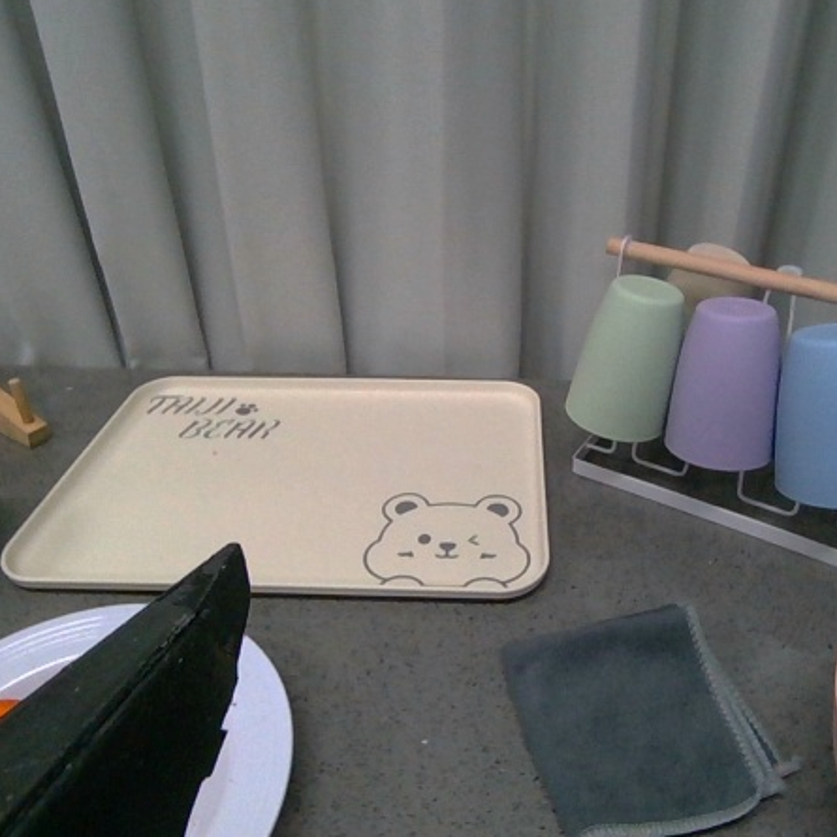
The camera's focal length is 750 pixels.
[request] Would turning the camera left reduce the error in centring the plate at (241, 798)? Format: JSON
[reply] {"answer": "yes"}
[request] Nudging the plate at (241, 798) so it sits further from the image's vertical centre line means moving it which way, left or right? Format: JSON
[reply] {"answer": "left"}
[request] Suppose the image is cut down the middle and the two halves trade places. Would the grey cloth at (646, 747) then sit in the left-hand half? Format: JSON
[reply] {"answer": "yes"}
